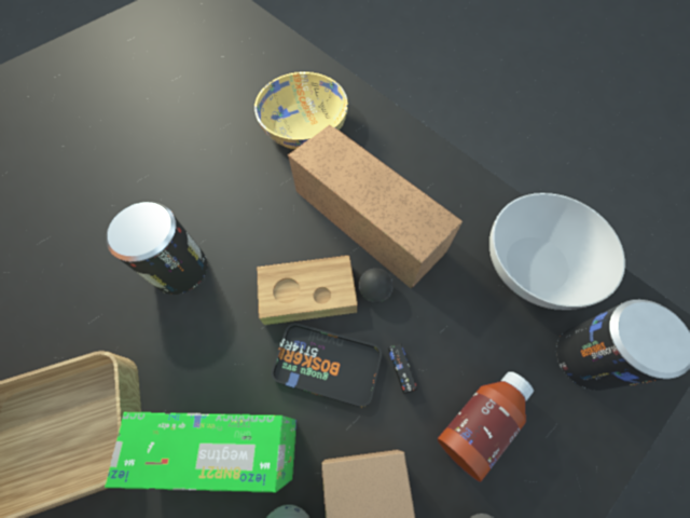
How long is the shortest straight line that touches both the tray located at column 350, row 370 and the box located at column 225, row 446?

32 millimetres.

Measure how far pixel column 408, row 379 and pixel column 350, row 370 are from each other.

67 millimetres.

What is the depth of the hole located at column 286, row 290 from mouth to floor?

5 millimetres.

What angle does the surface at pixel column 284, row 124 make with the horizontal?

0°.

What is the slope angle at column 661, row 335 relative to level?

0°.

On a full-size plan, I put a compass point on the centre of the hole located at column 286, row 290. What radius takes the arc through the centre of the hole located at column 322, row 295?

44 millimetres.

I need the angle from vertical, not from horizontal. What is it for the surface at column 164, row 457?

90°.

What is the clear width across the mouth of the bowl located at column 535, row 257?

151 millimetres.

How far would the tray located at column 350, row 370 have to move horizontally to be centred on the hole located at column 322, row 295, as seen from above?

78 millimetres.

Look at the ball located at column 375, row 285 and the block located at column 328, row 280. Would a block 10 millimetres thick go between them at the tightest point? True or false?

False.

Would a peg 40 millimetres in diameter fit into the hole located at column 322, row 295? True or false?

False.

